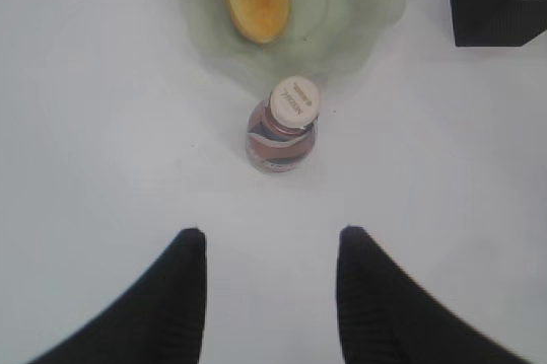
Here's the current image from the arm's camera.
Suppose the gripper extends 600 millimetres forward. Do the fingertips end up beyond the point level with the pen holder located at x=493, y=14?
Answer: Yes
what sideways direction should the pen holder located at x=493, y=14 move in to be centred in the image horizontally?
Answer: Left
